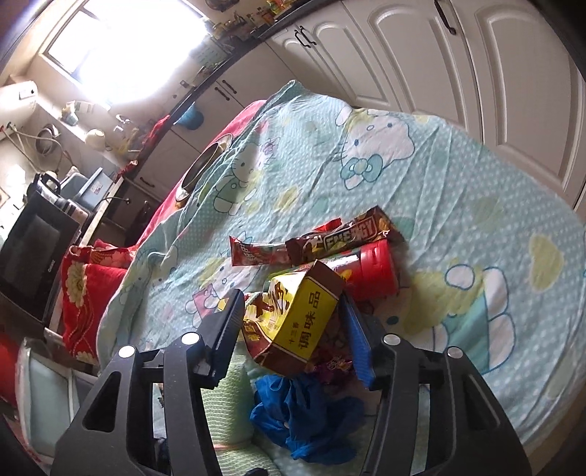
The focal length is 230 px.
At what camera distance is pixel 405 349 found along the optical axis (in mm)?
67

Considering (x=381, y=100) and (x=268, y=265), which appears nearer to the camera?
(x=268, y=265)

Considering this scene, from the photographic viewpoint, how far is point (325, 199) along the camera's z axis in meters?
0.202

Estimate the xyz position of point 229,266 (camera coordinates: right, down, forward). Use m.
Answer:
(-0.069, 0.029, 0.242)

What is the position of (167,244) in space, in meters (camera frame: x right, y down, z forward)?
(-0.218, 0.007, 0.352)

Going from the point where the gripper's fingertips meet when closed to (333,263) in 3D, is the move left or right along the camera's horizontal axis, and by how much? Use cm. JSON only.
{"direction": "right", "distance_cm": 2.5}

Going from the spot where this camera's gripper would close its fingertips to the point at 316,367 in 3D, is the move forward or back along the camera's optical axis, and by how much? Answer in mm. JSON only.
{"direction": "back", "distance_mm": 21}

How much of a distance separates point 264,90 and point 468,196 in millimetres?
1500

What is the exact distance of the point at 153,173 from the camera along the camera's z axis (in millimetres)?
1268

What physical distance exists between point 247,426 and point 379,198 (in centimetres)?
20.0

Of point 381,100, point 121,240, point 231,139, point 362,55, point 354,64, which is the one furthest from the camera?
point 121,240

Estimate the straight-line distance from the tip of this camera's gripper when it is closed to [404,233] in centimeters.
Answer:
8.9

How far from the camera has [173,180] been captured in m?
1.359

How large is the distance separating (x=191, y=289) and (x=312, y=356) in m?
0.208

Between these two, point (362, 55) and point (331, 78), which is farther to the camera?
point (331, 78)

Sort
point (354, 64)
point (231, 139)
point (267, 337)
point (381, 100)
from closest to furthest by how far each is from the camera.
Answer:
point (267, 337)
point (231, 139)
point (354, 64)
point (381, 100)

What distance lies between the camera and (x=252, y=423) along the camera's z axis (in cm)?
11.7

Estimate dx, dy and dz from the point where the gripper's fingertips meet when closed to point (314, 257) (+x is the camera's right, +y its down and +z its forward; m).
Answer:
(0.015, -0.025, 0.028)

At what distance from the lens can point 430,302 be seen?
111 mm

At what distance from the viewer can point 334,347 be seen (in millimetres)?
108

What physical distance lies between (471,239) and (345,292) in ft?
0.300

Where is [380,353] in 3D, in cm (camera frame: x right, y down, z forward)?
(3.3, 4.2, 7.1)

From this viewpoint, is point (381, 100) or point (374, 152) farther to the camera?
point (381, 100)

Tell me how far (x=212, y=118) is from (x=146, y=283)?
1230 millimetres

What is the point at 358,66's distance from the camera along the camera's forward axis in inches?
28.47

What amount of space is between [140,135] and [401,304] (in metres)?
1.941

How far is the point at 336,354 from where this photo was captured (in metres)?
0.107
